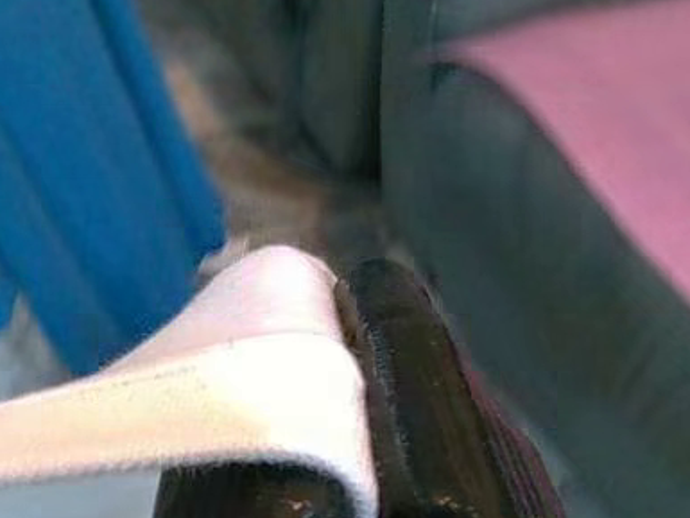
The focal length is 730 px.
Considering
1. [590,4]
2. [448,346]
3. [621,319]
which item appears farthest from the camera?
[590,4]

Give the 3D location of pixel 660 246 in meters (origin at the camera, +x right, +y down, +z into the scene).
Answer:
(0.251, -0.009, 0.607)

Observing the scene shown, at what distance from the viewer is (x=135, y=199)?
780 mm

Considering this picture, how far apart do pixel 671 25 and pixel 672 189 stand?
28.3 cm

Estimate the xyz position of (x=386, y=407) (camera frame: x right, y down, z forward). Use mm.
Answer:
(3, 13, 63)

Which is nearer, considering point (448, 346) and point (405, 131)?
point (448, 346)

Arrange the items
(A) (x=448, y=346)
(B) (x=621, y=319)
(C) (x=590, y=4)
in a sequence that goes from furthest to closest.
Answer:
1. (C) (x=590, y=4)
2. (B) (x=621, y=319)
3. (A) (x=448, y=346)

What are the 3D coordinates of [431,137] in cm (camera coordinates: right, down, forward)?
(10.0, -14.5, 88.1)

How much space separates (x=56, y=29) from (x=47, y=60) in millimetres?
31

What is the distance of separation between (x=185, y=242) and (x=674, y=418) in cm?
56.6

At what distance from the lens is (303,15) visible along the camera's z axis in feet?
3.686

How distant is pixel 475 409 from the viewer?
6.4cm

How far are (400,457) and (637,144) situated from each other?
684mm

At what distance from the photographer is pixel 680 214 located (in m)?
0.630

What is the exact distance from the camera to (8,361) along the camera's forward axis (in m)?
0.991

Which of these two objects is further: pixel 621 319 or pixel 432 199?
pixel 432 199

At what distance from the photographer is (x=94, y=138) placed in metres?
0.705

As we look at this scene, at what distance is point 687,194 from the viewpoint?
64.7cm

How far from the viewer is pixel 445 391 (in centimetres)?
6.4

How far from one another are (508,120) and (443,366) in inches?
27.91

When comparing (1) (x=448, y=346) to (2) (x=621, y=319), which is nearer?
(1) (x=448, y=346)

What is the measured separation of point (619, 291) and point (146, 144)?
0.507 meters

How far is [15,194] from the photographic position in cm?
61.1
